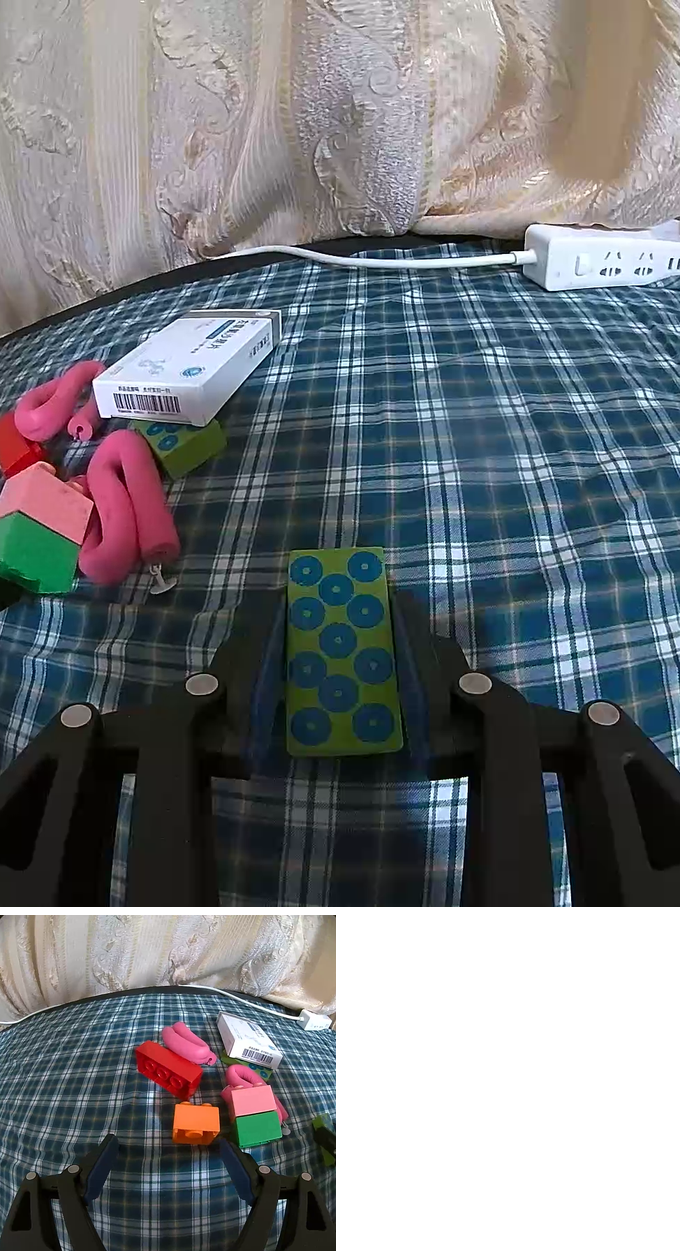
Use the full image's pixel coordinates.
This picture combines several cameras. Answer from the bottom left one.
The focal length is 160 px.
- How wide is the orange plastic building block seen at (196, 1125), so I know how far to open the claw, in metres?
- 0.031 metres.
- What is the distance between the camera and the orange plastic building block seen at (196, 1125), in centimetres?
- 10.4 centimetres.
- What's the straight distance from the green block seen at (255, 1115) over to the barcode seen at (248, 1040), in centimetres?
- 8.9 centimetres.
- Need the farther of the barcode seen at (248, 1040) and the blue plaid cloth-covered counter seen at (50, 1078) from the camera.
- The blue plaid cloth-covered counter.
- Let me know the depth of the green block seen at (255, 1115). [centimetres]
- 9.7 centimetres.
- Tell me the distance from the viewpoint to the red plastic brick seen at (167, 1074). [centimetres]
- 13.8 centimetres.
